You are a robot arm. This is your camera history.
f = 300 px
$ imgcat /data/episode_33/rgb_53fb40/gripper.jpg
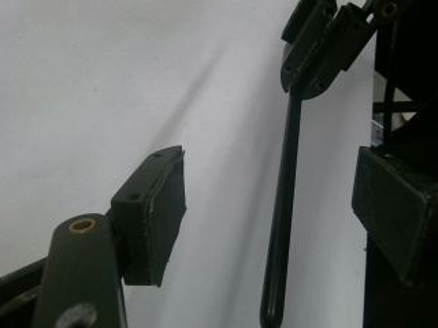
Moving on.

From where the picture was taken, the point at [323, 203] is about 8 inches away.
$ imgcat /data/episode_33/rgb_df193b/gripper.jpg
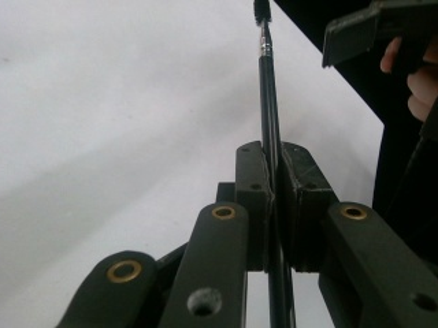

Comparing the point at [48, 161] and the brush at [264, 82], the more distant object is the point at [48, 161].
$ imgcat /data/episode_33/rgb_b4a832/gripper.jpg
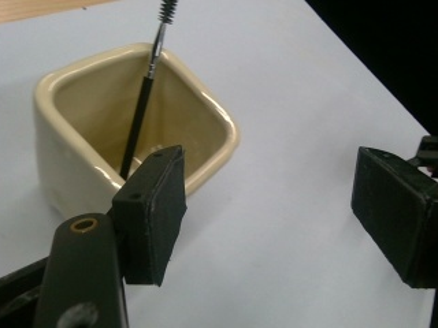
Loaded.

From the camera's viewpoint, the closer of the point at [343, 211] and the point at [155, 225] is the point at [155, 225].
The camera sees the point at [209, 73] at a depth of 14 inches.
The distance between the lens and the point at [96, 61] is 6 inches.
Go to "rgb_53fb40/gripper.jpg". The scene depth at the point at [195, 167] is 7 inches.
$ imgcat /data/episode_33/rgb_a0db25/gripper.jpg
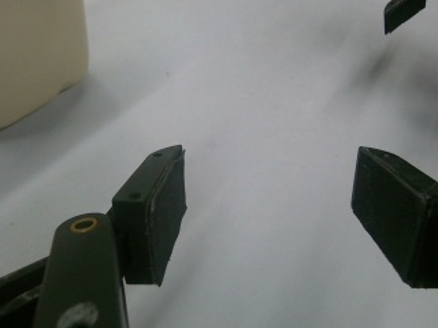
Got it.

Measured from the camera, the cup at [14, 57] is 5 inches away.
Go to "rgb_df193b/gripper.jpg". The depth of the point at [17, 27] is 7 inches.
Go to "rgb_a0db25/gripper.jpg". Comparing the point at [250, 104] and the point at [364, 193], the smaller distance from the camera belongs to the point at [364, 193].
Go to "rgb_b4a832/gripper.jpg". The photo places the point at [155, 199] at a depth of 3 inches.
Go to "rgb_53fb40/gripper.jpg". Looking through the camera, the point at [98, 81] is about 7 inches away.
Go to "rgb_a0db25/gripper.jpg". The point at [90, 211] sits 6 inches from the camera.
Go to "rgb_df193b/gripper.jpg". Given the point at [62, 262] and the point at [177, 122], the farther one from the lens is the point at [177, 122].
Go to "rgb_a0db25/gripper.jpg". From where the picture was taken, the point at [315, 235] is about 7 inches away.
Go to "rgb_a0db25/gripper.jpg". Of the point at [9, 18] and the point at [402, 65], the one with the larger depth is the point at [402, 65].
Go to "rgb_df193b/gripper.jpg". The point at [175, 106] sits 8 inches from the camera.
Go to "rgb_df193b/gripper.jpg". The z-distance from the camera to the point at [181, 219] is 6 inches.
